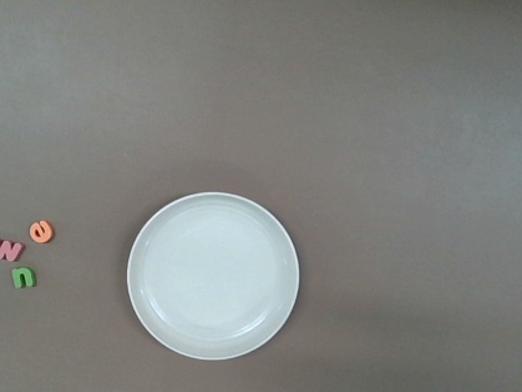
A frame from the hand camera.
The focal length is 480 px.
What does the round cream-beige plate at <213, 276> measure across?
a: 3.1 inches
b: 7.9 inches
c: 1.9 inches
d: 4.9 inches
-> b: 7.9 inches
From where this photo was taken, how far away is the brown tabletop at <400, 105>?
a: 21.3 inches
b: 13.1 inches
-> a: 21.3 inches
